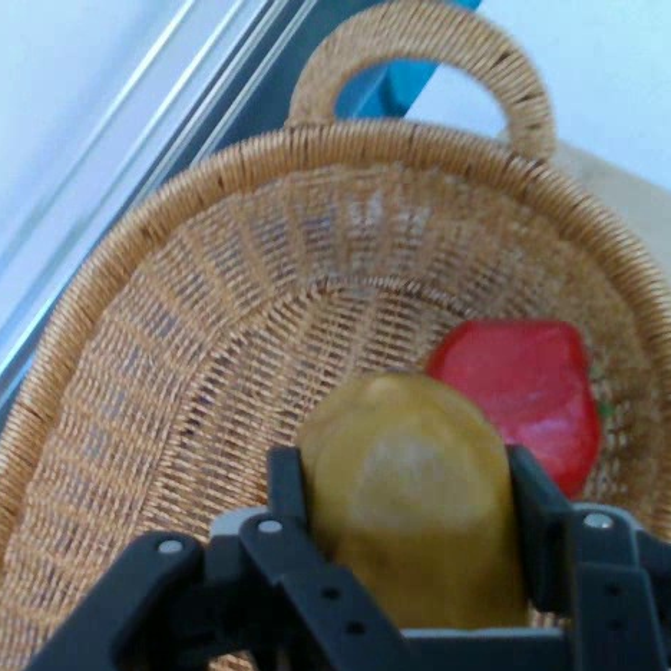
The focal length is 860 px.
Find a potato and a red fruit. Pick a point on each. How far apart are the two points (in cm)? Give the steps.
Potato: pixel (410, 502), depth ≈ 15.3 cm
Red fruit: pixel (525, 387), depth ≈ 32.5 cm
Gap in the image plane ≈ 7.7 cm
Depth gap = 32.5 - 15.3 = 17.2 cm
Distance = sqrt(gap in the image plane^2 + depth gap^2) = sqrt(7.7^2 + 17.2^2) = 18.8 cm
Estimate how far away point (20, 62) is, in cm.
49.3
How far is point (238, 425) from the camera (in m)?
0.418
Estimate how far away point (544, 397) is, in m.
0.322
